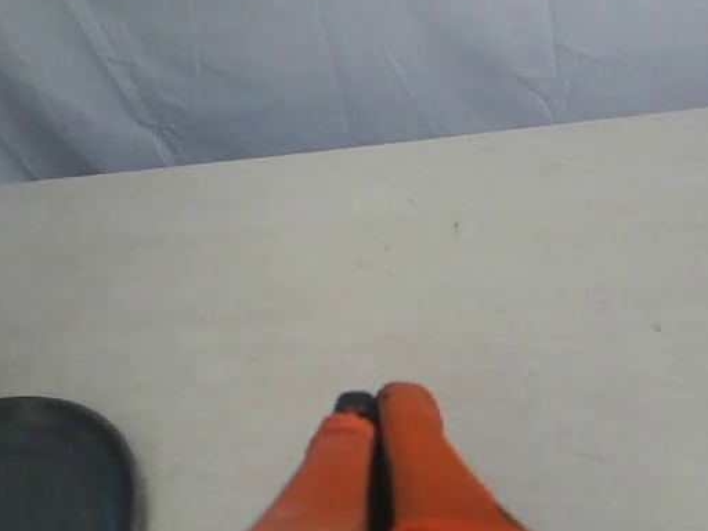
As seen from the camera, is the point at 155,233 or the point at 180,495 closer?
the point at 180,495

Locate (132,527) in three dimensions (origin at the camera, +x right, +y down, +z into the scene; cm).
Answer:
(-10.8, 12.8, 33.9)

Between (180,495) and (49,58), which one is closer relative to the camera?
(180,495)

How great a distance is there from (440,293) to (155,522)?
223mm

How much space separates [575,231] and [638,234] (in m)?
0.042

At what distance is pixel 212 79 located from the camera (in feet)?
2.698

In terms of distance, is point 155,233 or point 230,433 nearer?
point 230,433

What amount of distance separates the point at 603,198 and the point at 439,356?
0.209m

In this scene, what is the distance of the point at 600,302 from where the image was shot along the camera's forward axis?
42.0 cm

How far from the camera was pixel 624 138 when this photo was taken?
1.963ft

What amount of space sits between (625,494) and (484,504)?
259mm

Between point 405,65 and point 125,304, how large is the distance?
0.417m

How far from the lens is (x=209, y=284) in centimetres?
53.5

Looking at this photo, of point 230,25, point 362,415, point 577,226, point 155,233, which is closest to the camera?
point 362,415

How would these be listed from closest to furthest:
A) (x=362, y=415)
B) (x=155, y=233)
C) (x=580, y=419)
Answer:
1. (x=362, y=415)
2. (x=580, y=419)
3. (x=155, y=233)

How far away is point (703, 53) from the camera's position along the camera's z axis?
69.4 centimetres

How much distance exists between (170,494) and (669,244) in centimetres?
34.8

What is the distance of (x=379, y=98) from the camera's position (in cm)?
79.5

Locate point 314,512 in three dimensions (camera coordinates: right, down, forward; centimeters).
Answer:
(-0.4, 2.8, 7.9)

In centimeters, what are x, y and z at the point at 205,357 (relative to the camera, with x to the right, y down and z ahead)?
(-9.8, 6.1, 45.5)

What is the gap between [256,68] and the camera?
0.803 m

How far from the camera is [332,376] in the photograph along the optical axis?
0.413m

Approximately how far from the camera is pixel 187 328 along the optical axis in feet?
1.606
